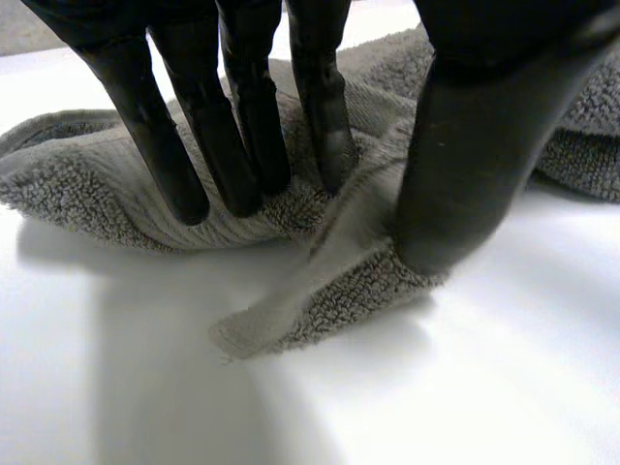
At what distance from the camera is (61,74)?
494 millimetres

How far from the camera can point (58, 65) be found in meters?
0.517
